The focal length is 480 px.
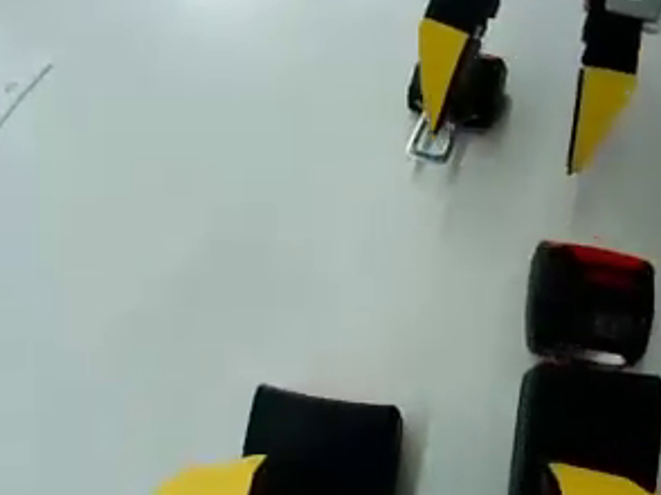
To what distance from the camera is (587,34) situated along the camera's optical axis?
5.97 inches

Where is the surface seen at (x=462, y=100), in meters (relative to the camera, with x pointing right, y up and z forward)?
(0.069, 0.079, 0.239)

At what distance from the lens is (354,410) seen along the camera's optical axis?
0.482ft

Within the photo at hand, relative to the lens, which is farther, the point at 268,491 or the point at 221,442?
the point at 221,442

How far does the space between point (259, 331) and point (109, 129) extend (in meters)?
0.19

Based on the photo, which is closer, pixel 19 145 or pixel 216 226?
pixel 216 226

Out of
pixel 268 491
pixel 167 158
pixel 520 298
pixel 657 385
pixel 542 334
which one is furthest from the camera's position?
pixel 167 158

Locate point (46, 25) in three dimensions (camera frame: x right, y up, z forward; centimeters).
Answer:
(-31.9, 23.3, 41.3)

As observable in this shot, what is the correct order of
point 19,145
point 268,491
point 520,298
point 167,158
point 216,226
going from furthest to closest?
point 19,145
point 167,158
point 216,226
point 520,298
point 268,491

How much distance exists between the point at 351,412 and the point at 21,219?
9.47 inches

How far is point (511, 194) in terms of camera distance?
0.22 meters

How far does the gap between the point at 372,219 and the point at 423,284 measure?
42mm

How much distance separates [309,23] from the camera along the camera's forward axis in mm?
326

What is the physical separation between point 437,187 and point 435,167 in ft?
0.04

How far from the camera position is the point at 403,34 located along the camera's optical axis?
12.07 inches

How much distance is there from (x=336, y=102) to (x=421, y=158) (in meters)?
0.07

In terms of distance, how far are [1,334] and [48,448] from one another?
2.95 inches

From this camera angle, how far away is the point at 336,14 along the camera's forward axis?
330mm

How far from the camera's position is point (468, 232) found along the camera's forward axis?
0.21 metres

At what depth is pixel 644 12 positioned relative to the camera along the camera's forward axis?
5.34 inches

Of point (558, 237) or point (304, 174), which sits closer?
point (558, 237)

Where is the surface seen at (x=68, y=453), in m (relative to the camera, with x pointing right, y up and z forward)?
(-0.120, -0.090, 0.177)

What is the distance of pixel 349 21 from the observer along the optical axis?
12.67 inches
